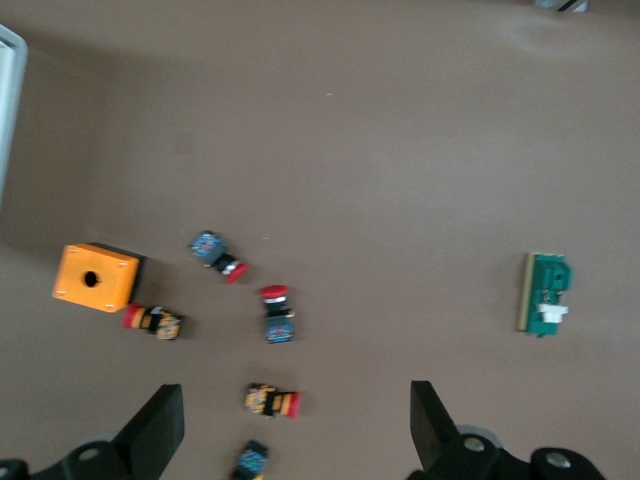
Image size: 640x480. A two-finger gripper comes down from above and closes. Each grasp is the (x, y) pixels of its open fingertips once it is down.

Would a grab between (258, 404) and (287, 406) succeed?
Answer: No

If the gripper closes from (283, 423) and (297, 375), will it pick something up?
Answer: Yes

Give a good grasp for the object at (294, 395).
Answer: [[267, 422], [277, 375]]

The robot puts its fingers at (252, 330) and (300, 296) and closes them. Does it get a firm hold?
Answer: Yes

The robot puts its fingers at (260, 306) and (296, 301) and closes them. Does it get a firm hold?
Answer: Yes

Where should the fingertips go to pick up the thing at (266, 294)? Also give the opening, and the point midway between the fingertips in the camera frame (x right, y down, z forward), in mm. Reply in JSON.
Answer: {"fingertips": [[259, 314], [298, 310]], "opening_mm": 57, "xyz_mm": [-64, 99, 567]}

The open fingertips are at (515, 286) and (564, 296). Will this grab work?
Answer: Yes

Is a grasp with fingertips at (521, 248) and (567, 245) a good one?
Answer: No

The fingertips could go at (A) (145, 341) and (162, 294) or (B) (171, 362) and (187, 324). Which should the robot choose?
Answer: A

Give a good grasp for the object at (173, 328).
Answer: [[151, 337], [162, 300]]

